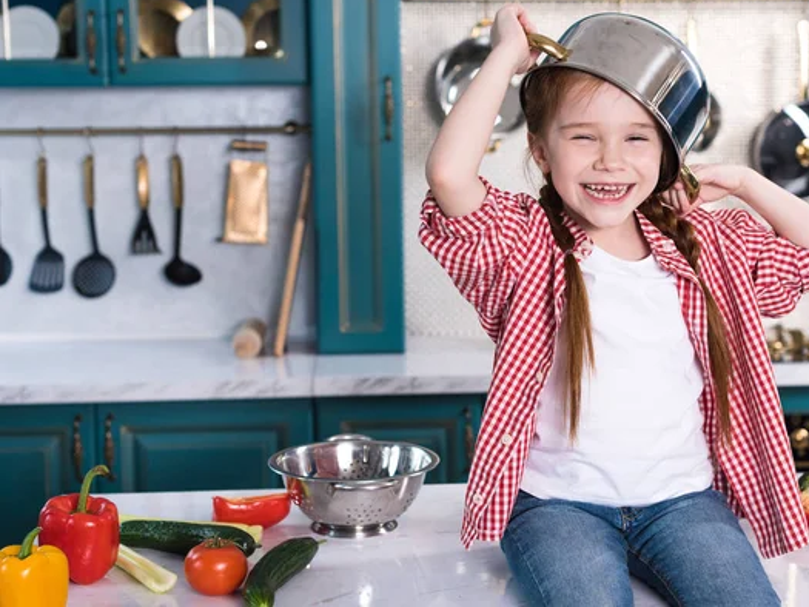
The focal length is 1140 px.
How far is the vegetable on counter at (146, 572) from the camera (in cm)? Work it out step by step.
Edges: (117, 555), (173, 587)
True size: about 8.4 cm
Apparent size = sqrt((173 - 117)^2 + (587 - 555)^2) = 64 px
Depth = focal length * true size / apparent size = 1140 * 8.4 / 64 = 149.6 cm
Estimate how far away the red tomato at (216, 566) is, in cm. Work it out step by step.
Edges: (183, 566), (248, 566)
True size: about 8.0 cm
Apparent size = 248 - 183 = 65 px
Depth = focal length * true size / apparent size = 1140 * 8.0 / 65 = 140.3 cm
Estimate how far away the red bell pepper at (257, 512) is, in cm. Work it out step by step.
Edges: (213, 514), (290, 509)
True size: about 11.3 cm
Apparent size = sqrt((290 - 213)^2 + (514 - 509)^2) = 77 px
Depth = focal length * true size / apparent size = 1140 * 11.3 / 77 = 167.3 cm
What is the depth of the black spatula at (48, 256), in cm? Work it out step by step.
Edges: (44, 156), (34, 292)
True size: about 39.4 cm
Apparent size = sqrt((44 - 34)^2 + (292 - 156)^2) = 136 px
Depth = focal length * true size / apparent size = 1140 * 39.4 / 136 = 330.3 cm
